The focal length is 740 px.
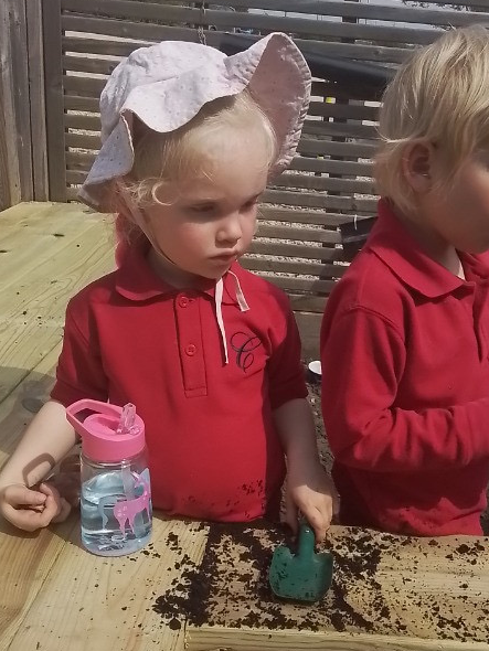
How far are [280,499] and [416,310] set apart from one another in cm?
54

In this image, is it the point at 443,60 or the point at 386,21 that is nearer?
the point at 443,60

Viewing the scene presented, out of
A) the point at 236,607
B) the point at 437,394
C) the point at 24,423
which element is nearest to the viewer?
the point at 236,607

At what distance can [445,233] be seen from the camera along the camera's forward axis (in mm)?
1462

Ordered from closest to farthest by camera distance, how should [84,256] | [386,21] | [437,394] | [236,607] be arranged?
[236,607], [437,394], [84,256], [386,21]

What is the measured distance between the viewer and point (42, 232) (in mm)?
4143

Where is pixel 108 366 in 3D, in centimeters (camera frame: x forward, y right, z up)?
(149, -26, -8)

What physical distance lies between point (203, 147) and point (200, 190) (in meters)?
0.07

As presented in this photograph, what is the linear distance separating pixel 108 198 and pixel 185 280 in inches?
8.6

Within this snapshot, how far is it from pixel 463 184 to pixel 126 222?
0.67 m

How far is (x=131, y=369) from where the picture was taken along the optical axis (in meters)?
1.48

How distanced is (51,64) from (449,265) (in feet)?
12.7

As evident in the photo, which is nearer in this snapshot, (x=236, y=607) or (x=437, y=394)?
(x=236, y=607)

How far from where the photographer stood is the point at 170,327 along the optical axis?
4.83 ft

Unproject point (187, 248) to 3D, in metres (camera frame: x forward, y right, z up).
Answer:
(1.38, -0.10, 0.14)

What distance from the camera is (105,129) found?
1435mm

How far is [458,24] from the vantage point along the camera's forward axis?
14.6 feet

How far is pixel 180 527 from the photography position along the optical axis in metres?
1.47

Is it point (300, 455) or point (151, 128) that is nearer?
point (151, 128)

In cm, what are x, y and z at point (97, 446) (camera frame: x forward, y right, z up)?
(130, -25, -21)

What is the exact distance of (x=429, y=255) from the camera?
1522 millimetres

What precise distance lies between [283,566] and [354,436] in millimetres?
275

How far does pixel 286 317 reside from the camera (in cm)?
160
